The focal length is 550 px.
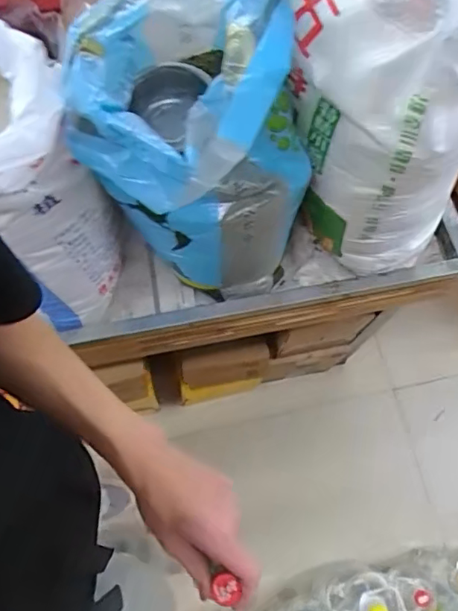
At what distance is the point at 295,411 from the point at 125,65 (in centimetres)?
134.4

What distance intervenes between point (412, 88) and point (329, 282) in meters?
0.41

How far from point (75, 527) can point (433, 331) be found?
4.526 ft

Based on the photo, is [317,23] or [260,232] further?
[260,232]

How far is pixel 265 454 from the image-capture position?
5.672 feet

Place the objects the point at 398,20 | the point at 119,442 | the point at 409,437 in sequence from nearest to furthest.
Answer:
the point at 119,442, the point at 398,20, the point at 409,437

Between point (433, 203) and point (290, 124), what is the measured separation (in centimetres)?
25.9

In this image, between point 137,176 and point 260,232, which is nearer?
point 137,176

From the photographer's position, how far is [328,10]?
63.4cm

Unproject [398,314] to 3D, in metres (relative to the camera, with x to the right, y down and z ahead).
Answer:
(0.541, 0.029, 1.756)

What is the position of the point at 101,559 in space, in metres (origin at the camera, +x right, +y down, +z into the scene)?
(-0.169, 0.335, 0.739)

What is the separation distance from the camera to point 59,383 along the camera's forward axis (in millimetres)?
521

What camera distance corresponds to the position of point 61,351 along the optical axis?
1.758 feet

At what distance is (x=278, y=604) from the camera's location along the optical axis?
133.0 cm

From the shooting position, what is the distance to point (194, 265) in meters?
0.87

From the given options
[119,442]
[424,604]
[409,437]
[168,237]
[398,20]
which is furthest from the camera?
[409,437]

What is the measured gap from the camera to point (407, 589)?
1.35m

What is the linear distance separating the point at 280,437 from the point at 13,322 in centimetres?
136.9

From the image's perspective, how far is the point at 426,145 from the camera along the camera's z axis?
0.66m

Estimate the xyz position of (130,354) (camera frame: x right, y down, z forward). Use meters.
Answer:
(-0.181, 0.089, 1.010)

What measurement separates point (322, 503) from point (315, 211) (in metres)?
1.10

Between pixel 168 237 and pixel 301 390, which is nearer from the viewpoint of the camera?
pixel 168 237

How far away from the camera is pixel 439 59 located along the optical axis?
0.57 metres
